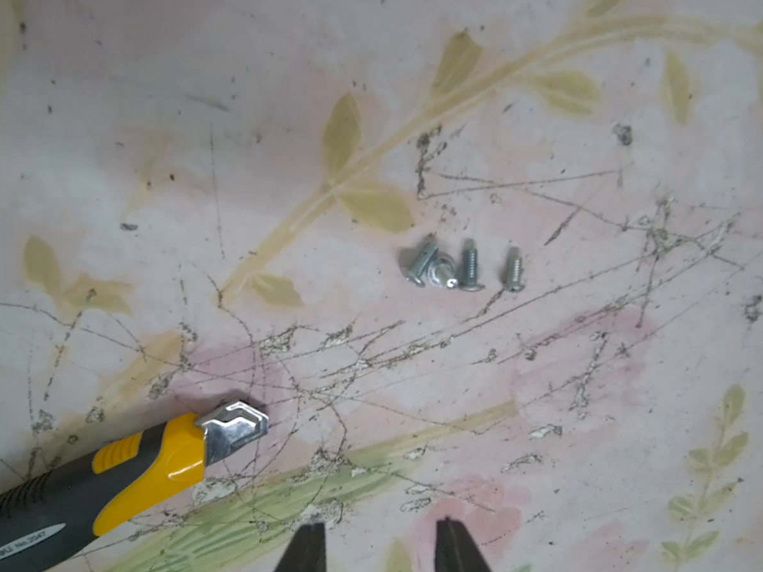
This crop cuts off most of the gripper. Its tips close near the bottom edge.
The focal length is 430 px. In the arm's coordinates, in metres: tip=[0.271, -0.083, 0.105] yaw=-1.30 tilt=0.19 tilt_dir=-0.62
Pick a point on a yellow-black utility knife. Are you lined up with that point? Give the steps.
Yellow-black utility knife: at (25, 530)
Going straight down, the gripper lands at: (347, 354)
Error right in the picture ≈ -0.128 m
Error up in the picture ≈ -0.054 m
Picture right, in the arm's axes = (cos(yaw), sin(yaw)) = (cos(-1.30), sin(-1.30)) = (0.267, -0.964)
Picture up, in the arm's axes = (-sin(yaw), cos(yaw)) = (0.964, 0.267)
Move = error right × picture right + error up × picture up = -0.128 × (0.267, -0.964) + (-0.054) × (0.964, 0.267) = (-0.086, 0.109) m
Goal = tip + move = (0.271, -0.083) + (-0.086, 0.109) = (0.185, 0.026) m
Distance to move = √((-0.086)² + 0.109²) = 0.139 m
Lined up (within 0.02 m)? 0.139 ≥ 0.02, so no
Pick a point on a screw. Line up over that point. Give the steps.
Screw: at (514, 286)
Going straight down, the gripper lands at: (347, 354)
Error right in the picture ≈ 0.070 m
Error up in the picture ≈ 0.026 m
Picture right, in the arm's axes = (cos(yaw), sin(yaw)) = (cos(-1.30), sin(-1.30)) = (0.267, -0.964)
Picture up, in the arm's axes = (-sin(yaw), cos(yaw)) = (0.964, 0.267)
Move = error right × picture right + error up × picture up = 0.070 × (0.267, -0.964) + 0.026 × (0.964, 0.267) = (0.044, -0.061) m
Goal = tip + move = (0.271, -0.083) + (0.044, -0.061) = (0.315, -0.144) m
Distance to move = √(0.044² + (-0.061)²) = 0.075 m
Lined up already (within 0.02 m)? 0.075 ≥ 0.02, so no
